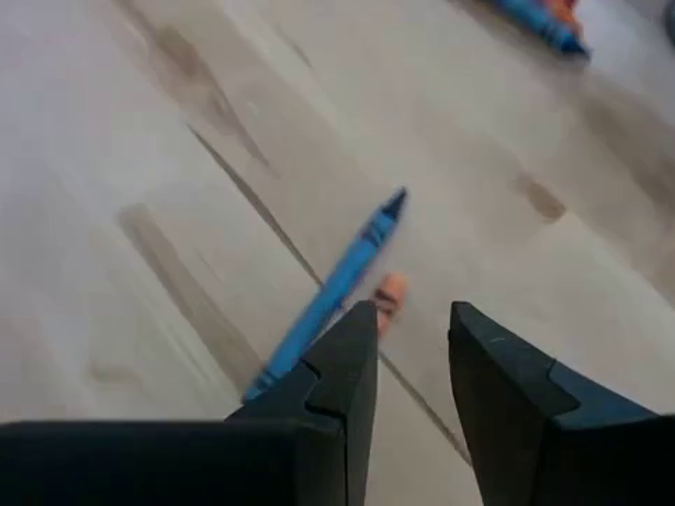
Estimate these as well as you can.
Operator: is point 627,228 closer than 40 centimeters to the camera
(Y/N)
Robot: Y
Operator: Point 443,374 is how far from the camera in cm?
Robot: 15.0
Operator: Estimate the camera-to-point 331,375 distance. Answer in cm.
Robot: 7.0
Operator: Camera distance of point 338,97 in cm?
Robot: 18.6
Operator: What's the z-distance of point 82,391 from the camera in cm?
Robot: 16.5
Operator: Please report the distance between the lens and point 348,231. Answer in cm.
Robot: 16.9
